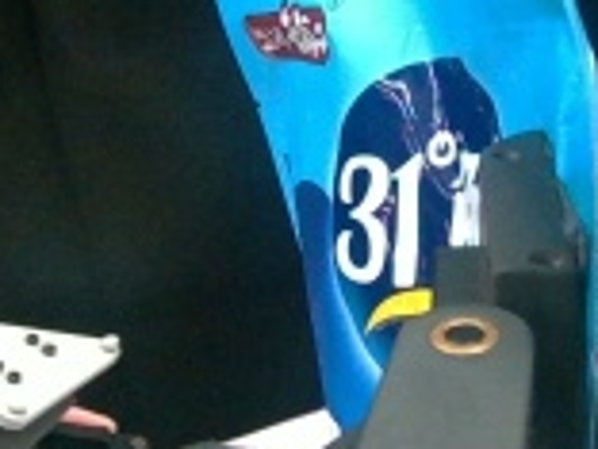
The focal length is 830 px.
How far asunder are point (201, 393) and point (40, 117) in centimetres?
48.2

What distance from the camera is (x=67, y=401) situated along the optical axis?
315 mm

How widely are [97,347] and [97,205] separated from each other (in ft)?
2.876

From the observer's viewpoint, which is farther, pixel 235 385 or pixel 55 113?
pixel 235 385

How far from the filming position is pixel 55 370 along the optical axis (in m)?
0.313

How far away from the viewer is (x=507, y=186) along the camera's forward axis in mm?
95

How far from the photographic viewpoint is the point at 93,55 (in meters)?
1.107

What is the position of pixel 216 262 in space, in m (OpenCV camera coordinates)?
(-0.111, 0.053, 1.265)

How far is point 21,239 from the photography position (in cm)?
117.4

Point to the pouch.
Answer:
(415, 155)

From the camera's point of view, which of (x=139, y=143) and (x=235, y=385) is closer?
(x=139, y=143)

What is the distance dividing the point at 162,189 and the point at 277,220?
0.562 ft

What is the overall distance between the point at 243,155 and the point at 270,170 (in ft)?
0.153

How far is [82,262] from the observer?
3.966ft

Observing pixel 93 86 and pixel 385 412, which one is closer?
pixel 385 412

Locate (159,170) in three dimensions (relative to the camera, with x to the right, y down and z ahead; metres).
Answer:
(-0.181, -0.075, 1.191)

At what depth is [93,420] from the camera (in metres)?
0.375

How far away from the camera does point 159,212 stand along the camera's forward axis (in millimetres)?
1211
